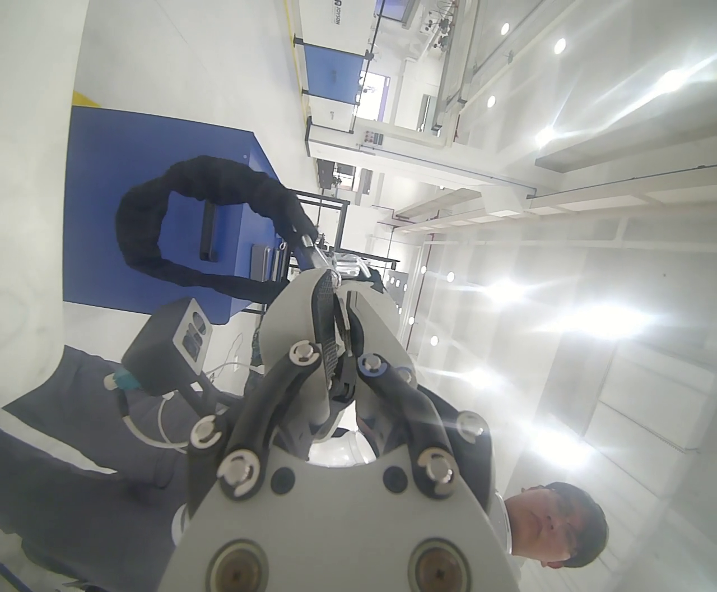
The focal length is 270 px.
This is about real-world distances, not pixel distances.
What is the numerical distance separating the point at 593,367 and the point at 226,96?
5.86m

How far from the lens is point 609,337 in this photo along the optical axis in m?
3.78

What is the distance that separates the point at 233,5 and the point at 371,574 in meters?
3.10

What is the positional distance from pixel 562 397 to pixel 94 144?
598.2cm

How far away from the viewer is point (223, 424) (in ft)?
0.24

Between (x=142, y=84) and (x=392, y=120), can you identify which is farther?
(x=392, y=120)

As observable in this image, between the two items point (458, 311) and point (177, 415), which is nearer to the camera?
point (177, 415)

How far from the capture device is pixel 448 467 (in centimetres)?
6.0

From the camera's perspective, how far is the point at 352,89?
469.0cm

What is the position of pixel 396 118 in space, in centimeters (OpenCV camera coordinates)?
(118.7, -438.1, 647.2)

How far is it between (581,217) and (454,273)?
10.214ft

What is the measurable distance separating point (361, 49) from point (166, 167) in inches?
184.04

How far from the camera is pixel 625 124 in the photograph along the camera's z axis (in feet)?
10.19

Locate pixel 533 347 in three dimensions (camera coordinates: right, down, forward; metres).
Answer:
(3.421, 0.954, 4.835)

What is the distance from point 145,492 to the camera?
490mm

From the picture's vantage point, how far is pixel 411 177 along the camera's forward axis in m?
6.25

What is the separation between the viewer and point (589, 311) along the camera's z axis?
161.22 inches

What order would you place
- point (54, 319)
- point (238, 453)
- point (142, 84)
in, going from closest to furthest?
point (238, 453), point (54, 319), point (142, 84)

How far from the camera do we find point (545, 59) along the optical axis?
3974mm

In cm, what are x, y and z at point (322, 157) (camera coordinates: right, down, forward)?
(-64.1, -345.9, 662.3)

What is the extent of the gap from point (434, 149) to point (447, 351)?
15.759 feet

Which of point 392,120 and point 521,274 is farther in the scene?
point 392,120

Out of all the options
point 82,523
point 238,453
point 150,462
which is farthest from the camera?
point 150,462
